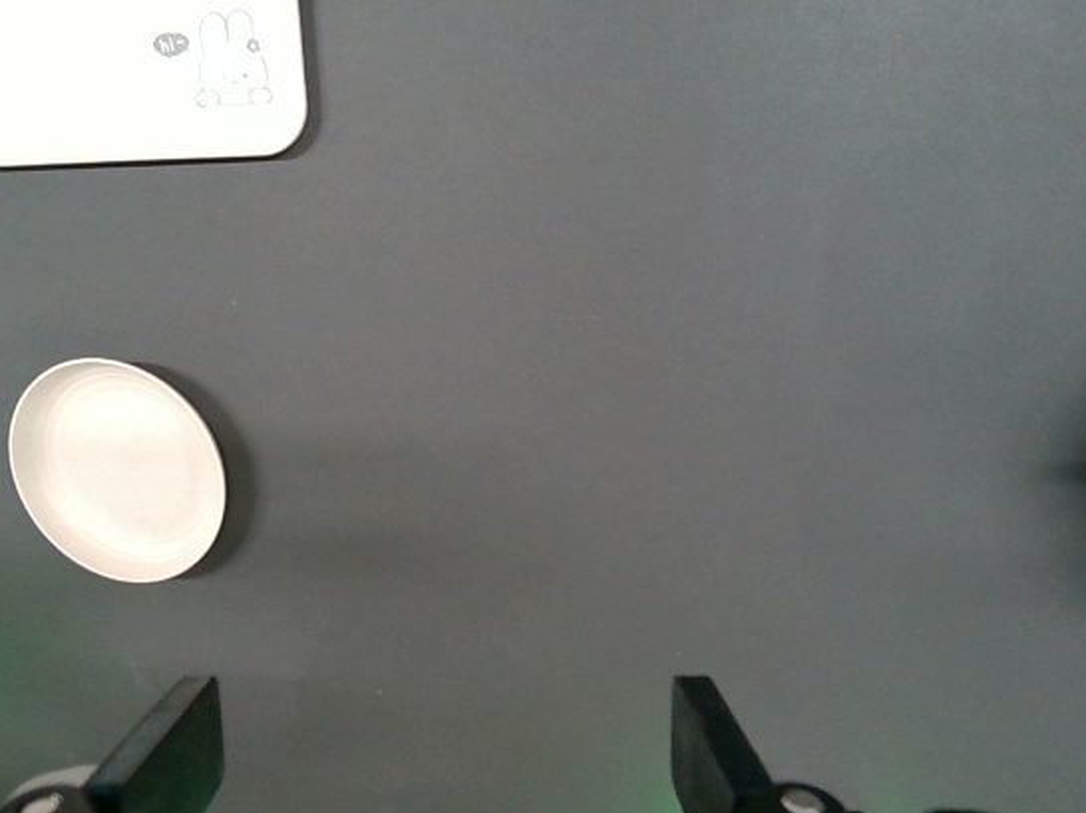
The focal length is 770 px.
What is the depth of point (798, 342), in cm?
53.9
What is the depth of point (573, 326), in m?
0.56
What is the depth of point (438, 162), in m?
0.55
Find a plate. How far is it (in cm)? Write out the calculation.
Location: (112, 458)
Endpoints: (31, 384), (201, 554)
Apparent span = √((201 - 31)² + (554 - 384)²) = 240 px
Physical span ≈ 19.7 cm
Depth = focal length × physical span / apparent span = 770 × 19.7 / 240 = 63.2 cm
